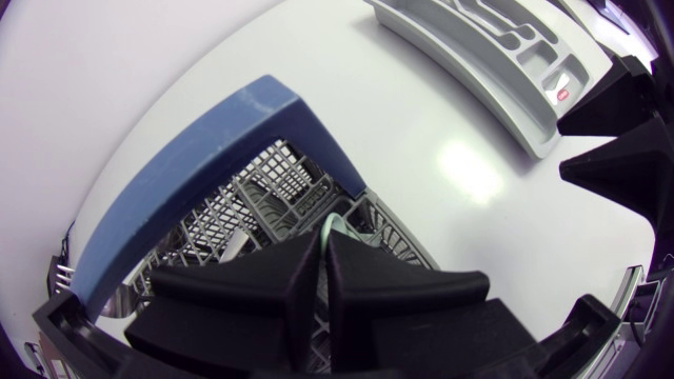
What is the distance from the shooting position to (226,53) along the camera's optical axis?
42.7 centimetres

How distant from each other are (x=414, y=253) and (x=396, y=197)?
136 mm

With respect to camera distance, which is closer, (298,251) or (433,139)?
(298,251)

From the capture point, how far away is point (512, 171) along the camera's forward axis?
217 mm

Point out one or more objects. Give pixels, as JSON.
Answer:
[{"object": "basket", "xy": [285, 195]}, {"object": "pale green cutlery handle", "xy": [335, 225]}]

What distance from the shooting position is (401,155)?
0.849ft

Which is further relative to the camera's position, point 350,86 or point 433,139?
point 350,86

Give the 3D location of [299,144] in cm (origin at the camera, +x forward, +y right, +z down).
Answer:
(6.5, -0.8, -0.7)

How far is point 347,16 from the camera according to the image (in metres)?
0.38

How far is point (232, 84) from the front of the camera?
378mm

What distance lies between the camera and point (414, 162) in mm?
252

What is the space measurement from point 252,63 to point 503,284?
0.49 metres

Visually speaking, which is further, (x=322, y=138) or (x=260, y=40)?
(x=260, y=40)

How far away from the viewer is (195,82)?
1.372 ft

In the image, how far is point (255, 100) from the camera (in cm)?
5.4

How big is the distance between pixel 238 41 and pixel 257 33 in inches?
1.80

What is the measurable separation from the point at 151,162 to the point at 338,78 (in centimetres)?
31.0

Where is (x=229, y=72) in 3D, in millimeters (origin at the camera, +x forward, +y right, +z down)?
(396, -185, -188)
